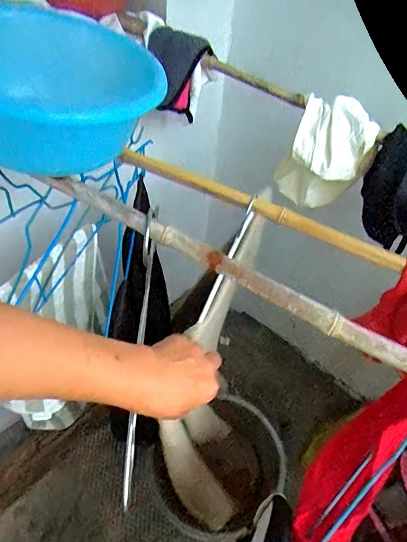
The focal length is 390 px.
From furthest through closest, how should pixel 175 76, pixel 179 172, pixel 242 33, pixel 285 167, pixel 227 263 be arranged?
pixel 242 33 → pixel 285 167 → pixel 175 76 → pixel 179 172 → pixel 227 263

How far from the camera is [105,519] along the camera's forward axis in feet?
3.372

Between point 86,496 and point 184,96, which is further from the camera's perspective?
point 86,496

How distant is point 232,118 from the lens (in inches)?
41.49

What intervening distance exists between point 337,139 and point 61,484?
1.038 metres

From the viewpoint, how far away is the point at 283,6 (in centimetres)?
86.3

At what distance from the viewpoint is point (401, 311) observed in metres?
0.457

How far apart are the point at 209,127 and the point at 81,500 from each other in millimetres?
1031

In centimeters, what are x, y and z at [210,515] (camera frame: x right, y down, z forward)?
(1.9, 66.5, 107.0)

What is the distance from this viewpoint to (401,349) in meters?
0.359

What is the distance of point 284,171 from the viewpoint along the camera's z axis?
75.4 cm

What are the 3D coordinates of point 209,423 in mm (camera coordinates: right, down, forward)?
(17, 454, 1169)

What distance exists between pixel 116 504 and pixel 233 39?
1.173 metres

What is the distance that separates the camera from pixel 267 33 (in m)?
0.893

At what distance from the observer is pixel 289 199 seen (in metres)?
0.758

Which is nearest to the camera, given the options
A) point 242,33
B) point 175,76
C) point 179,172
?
point 179,172

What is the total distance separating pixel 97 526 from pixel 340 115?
3.614ft

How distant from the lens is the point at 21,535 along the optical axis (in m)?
0.966

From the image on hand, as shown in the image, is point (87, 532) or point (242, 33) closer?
point (242, 33)

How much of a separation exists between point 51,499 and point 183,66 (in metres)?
1.055

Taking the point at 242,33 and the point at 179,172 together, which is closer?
the point at 179,172

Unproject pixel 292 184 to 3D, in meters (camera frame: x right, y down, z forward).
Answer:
(0.167, -0.162, 0.738)

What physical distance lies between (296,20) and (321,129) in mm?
431
